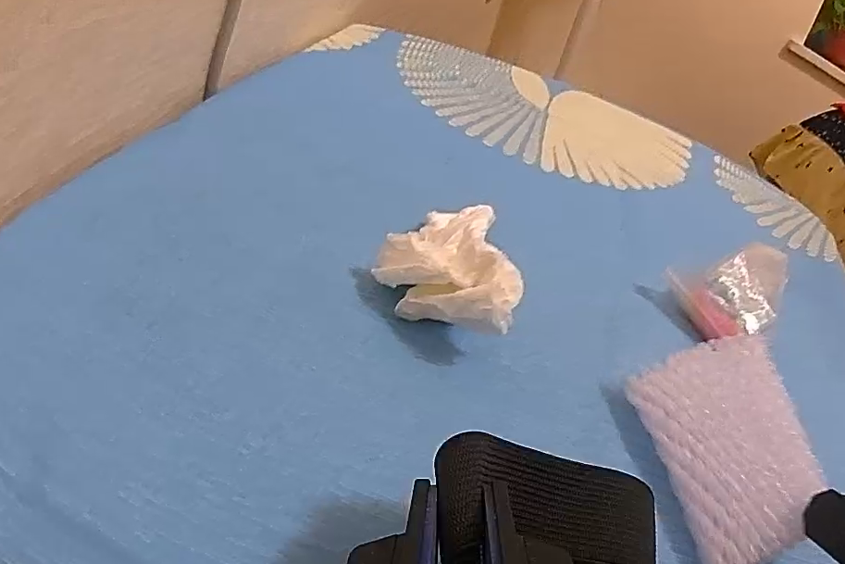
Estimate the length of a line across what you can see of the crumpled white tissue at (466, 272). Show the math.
Actual size ≈ 4.5 cm
Endpoints: (397, 304), (506, 255)
Size in pixels = √((506 − 397)² + (304 − 255)²) = 120 px
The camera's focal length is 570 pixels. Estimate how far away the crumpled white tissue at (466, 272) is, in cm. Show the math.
Distance from the camera = focal length × actual size ÷ size in pixels = 570 × 4.5 ÷ 120 = 21.4 cm
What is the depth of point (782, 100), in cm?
130.0
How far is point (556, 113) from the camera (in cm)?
43.8
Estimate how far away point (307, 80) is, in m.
0.357
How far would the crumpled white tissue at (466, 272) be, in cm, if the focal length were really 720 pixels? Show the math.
Distance from the camera = focal length × actual size ÷ size in pixels = 720 × 4.5 ÷ 120 = 27.0 cm
